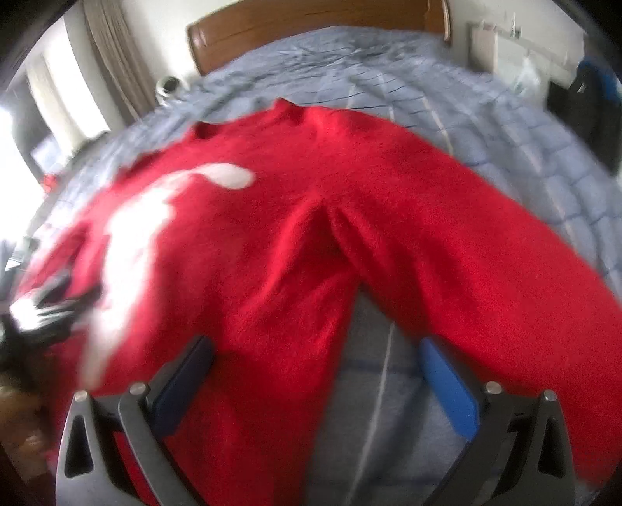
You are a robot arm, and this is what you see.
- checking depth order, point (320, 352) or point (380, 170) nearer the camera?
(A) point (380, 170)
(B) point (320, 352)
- B
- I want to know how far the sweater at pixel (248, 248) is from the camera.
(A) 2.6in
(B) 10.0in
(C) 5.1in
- C
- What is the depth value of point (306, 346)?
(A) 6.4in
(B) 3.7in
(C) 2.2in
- B
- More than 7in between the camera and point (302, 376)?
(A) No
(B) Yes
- A
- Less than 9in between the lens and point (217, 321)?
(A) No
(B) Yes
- B
